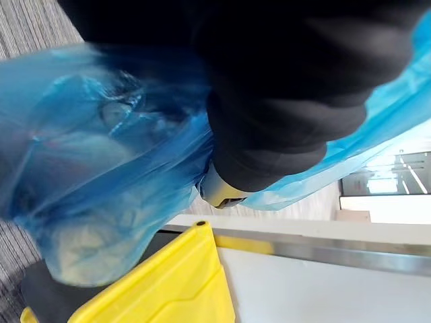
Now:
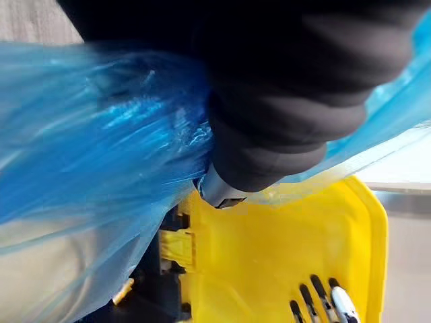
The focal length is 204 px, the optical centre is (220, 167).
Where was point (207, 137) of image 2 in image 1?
moved
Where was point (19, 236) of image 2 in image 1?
out of view
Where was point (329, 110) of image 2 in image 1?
on the gripper
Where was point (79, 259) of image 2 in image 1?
out of view
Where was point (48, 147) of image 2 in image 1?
out of view
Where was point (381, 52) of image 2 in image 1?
on the gripper
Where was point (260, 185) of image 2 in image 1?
on the gripper
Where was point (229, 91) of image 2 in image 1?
on the gripper
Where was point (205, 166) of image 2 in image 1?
on the gripper
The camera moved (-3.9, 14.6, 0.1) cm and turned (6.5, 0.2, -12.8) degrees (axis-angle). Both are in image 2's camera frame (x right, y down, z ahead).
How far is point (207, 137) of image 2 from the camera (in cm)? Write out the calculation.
Same point in image 1: it moved, so can't triangulate
Depth: about 9.7 cm
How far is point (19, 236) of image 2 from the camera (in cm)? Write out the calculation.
Same point in image 1: out of view, so can't triangulate
Depth: about 12.9 cm
